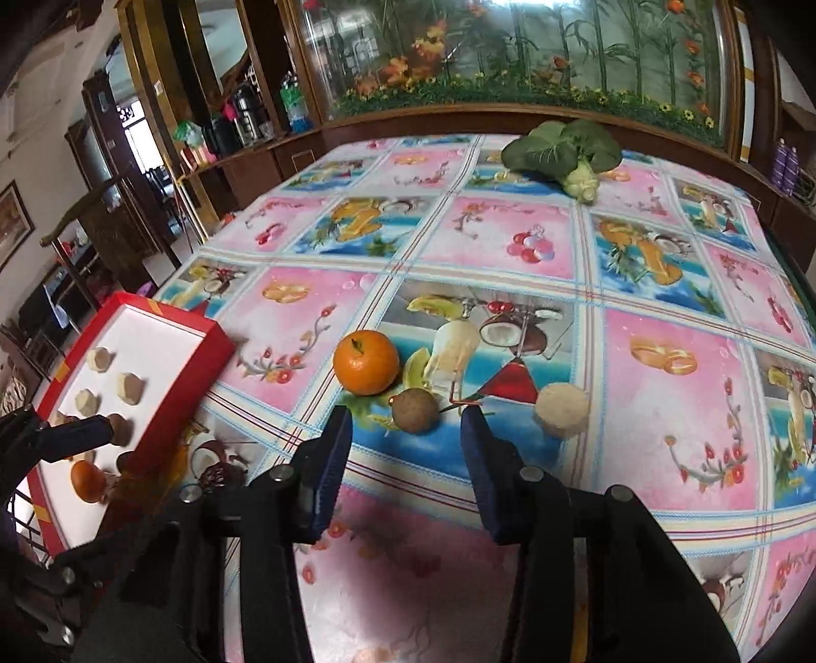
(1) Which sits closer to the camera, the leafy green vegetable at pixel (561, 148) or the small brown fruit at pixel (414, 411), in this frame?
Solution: the small brown fruit
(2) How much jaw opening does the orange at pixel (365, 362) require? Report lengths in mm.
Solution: 35 mm
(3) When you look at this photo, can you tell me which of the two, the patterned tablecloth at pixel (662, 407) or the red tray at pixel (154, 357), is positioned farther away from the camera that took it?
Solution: the red tray
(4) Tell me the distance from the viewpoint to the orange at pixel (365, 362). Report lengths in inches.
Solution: 6.0 in
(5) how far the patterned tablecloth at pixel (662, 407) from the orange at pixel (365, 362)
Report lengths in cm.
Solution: 16.4 cm
